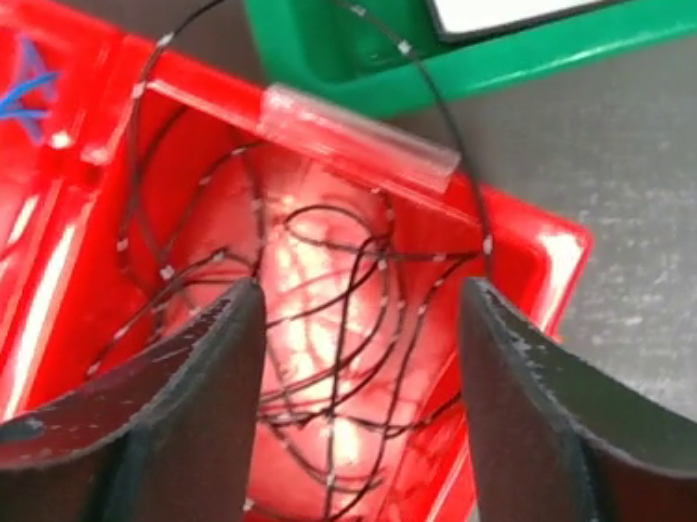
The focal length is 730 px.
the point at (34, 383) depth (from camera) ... 18.8 centimeters.
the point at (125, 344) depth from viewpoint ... 25.0 centimeters.
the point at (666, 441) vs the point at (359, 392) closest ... The point at (666, 441).
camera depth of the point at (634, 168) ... 23.3 centimeters.
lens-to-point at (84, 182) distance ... 17.7 centimeters.
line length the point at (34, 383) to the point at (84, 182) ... 5.3 centimeters.
